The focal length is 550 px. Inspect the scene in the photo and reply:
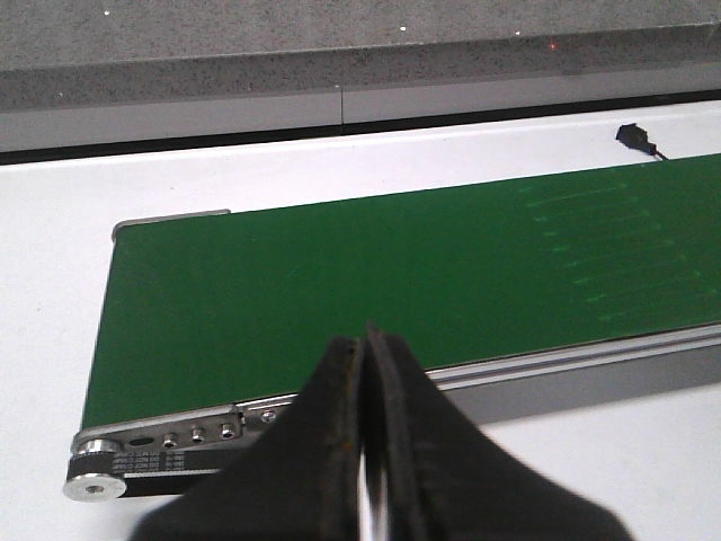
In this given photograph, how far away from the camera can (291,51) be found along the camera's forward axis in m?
0.509

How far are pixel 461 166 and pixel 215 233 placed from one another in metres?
0.266

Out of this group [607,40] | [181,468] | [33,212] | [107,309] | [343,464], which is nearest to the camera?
[343,464]

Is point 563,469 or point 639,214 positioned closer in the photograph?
point 563,469

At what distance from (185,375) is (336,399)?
0.232m

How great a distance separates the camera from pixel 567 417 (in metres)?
0.357

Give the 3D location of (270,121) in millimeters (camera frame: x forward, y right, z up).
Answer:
(568, -93, 128)

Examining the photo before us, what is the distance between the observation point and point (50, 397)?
0.366 m

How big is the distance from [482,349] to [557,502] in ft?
0.830

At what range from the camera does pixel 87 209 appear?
19.63 inches

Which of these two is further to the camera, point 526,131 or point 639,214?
point 526,131

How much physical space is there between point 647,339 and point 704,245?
0.310 feet

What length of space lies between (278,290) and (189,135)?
0.292 metres

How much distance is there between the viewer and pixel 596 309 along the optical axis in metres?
0.329

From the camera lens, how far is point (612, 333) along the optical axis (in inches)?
12.48

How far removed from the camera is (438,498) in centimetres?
6.2

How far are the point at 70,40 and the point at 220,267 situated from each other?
0.322 m

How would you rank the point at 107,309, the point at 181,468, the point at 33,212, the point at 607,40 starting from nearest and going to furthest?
the point at 181,468
the point at 107,309
the point at 33,212
the point at 607,40

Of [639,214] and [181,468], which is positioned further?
[639,214]

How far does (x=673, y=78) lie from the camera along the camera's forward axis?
1.991 ft

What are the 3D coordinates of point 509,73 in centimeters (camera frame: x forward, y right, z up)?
(55.7, 14.9, 17.2)

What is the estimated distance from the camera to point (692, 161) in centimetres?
42.8

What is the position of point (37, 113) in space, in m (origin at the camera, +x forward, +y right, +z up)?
(0.521, -0.303, 0.124)
